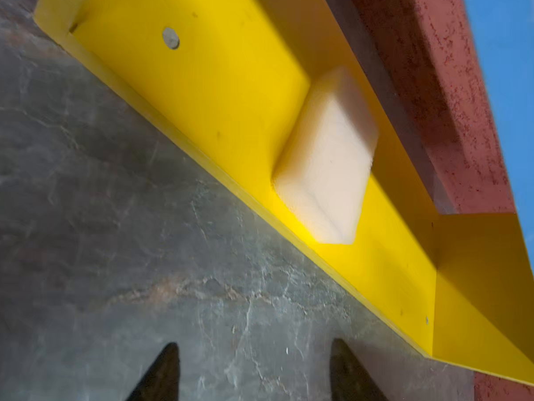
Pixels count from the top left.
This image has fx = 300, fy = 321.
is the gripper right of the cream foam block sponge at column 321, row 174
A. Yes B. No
B.
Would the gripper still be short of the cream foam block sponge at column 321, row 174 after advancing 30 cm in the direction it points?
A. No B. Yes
A.
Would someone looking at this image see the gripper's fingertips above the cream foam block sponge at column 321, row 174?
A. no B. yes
A.
